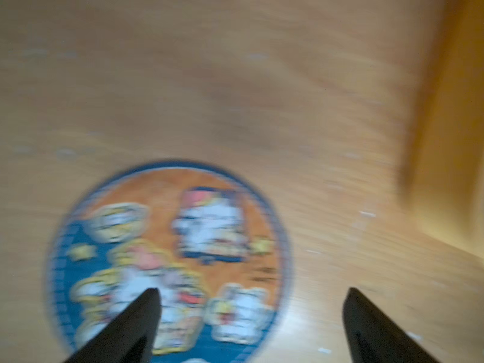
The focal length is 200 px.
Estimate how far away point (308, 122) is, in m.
0.169
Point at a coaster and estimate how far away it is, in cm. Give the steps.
Pixel: (174, 227)
Opposite edges: (50, 261), (290, 261)
Apparent size = 290 - 50 = 240 px
Actual size ≈ 18.4 cm
Distance = focal length * actual size / apparent size = 200 * 18.4 / 240 = 15.3 cm
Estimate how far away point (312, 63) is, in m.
0.166
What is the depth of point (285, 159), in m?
0.168
